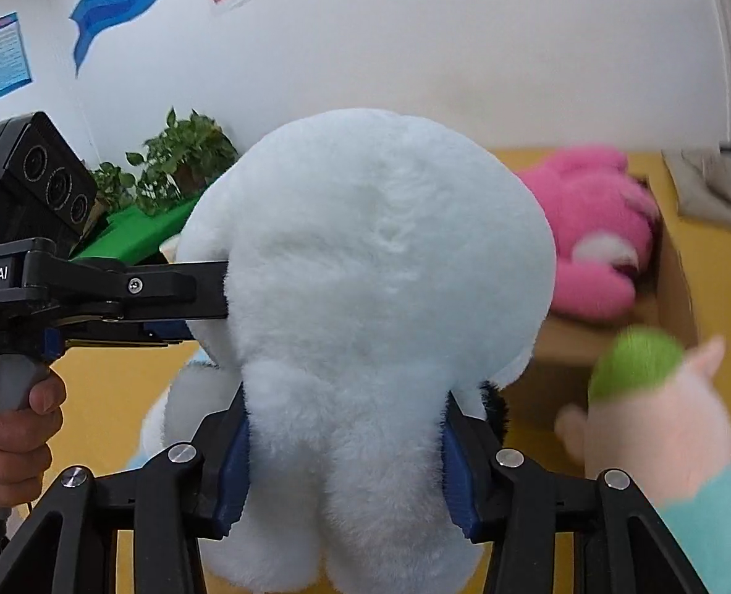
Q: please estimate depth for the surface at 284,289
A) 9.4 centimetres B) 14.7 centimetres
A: A
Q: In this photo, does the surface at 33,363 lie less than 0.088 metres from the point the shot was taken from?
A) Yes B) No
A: B
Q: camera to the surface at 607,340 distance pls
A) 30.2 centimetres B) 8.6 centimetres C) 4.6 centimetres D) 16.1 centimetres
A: A
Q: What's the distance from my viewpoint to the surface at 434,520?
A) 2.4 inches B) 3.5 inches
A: B
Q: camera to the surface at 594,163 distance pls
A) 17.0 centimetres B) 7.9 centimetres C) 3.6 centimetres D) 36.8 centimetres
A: D
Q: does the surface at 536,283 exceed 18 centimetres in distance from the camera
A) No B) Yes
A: A
